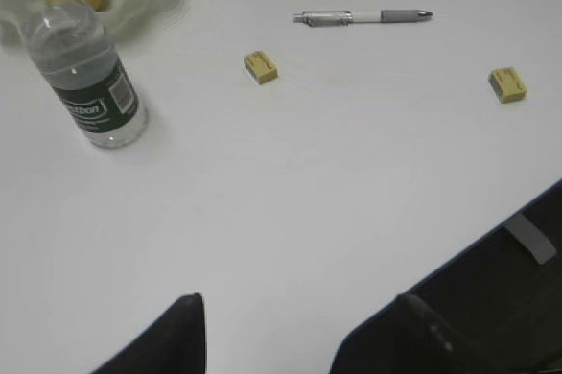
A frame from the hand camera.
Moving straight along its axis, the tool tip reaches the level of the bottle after 0.257 m.
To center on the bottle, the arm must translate left.
